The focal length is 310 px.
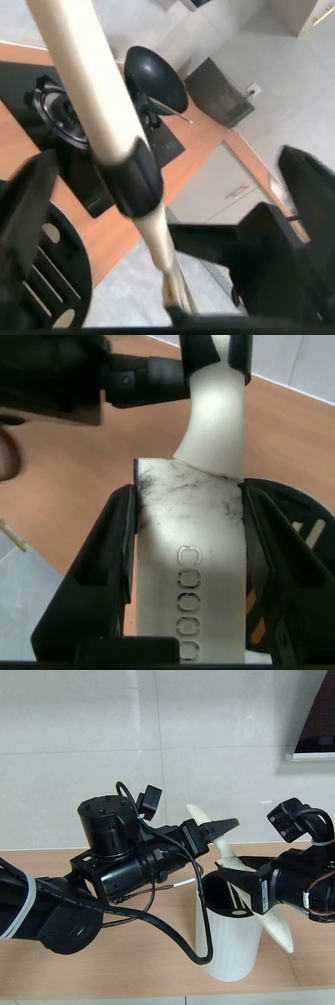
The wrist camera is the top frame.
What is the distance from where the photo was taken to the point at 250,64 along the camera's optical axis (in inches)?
84.44

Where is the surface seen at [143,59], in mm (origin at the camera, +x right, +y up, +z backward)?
(-84, 376, -1057)

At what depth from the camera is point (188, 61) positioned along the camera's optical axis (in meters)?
1.917

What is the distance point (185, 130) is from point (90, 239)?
2.982 ft

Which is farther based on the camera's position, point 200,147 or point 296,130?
point 296,130

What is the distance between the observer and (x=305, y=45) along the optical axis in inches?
79.55

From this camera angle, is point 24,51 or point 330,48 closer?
point 24,51

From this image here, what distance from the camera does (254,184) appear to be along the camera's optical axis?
2.047 m

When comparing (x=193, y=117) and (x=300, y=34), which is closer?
(x=193, y=117)

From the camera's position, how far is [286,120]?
7.021 ft

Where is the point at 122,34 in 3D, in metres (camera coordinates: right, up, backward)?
(-0.167, 0.489, -1.109)

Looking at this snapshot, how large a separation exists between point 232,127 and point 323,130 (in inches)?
23.39

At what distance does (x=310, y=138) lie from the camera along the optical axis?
6.939ft

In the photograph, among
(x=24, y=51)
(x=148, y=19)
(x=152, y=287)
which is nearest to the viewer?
(x=24, y=51)

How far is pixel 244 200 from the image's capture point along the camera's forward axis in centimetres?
209.3

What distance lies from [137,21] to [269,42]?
4.246 ft

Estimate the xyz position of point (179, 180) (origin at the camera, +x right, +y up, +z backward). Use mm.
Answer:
(37, -45, -999)

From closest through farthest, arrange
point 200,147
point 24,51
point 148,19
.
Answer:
point 24,51, point 148,19, point 200,147

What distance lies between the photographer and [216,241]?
0.624 ft

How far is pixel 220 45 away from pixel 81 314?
7.227 ft

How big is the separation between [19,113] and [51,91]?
12.5 cm

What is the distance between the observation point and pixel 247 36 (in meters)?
2.120

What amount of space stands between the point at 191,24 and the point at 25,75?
1015mm
